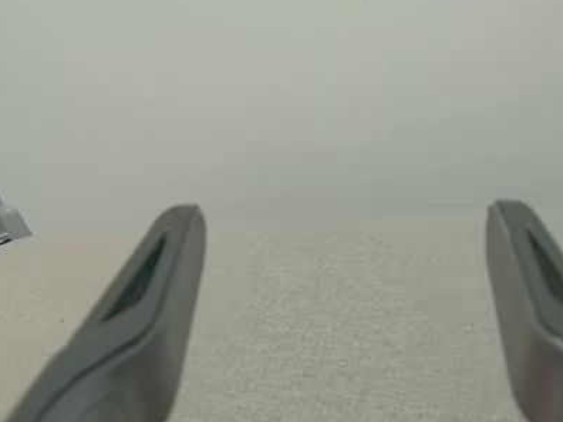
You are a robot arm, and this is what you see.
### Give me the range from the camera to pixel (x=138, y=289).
9.4 centimeters

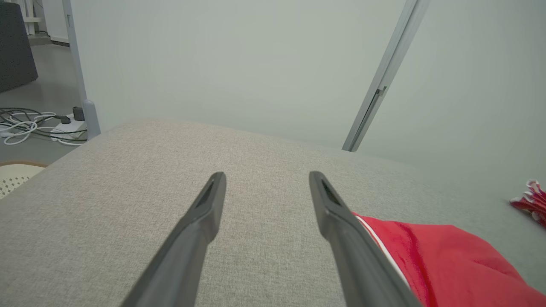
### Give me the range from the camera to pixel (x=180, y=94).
71.5 centimeters

